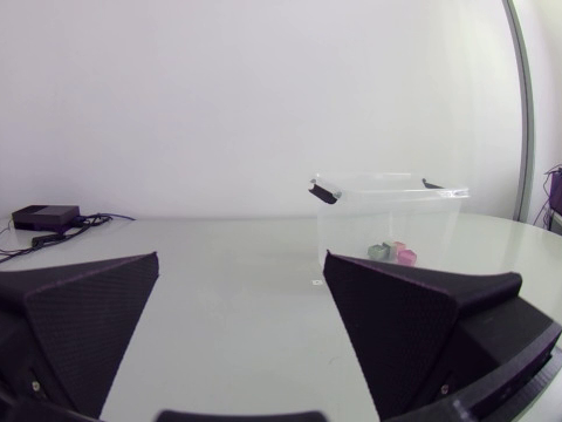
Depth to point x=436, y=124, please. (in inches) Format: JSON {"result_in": 33.1}
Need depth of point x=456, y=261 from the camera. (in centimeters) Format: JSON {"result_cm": 51.3}
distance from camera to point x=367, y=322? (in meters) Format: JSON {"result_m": 0.079}
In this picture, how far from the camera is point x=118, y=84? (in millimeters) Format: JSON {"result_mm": 642}
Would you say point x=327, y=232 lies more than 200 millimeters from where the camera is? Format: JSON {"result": true}
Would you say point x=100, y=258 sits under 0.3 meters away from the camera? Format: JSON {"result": false}
